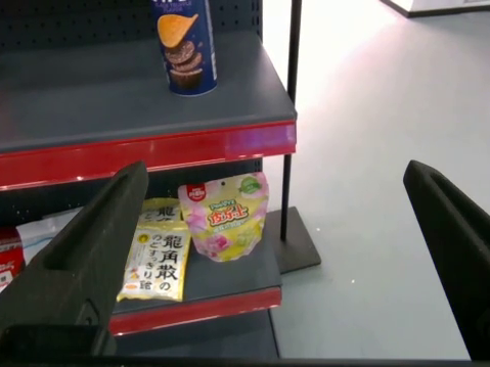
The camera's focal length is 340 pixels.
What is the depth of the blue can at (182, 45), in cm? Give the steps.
True size ~ 6.5 cm
Edge pixels: (160, 49), (213, 42)
Size in the image = sqrt((213 - 160)**2 + (49 - 42)**2) = 53 px
Depth = focal length * true size / size in the image = 340 * 6.5 / 53 = 41.7 cm
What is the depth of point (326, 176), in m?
1.728
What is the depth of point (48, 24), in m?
0.548
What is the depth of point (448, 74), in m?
2.392
